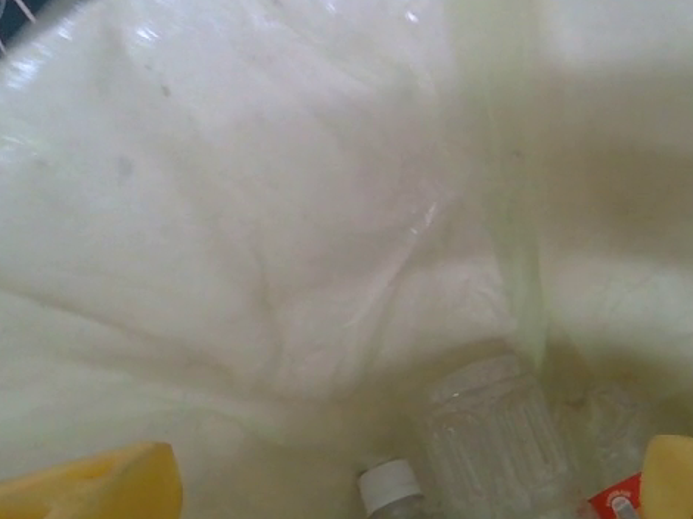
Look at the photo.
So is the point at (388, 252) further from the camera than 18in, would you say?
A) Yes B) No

B) No

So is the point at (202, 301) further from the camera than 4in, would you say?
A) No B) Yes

B) Yes

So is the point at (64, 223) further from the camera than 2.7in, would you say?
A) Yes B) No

A) Yes

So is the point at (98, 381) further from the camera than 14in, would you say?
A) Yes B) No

B) No

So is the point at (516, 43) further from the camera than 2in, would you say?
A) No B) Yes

B) Yes

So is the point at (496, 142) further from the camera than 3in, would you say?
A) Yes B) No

A) Yes

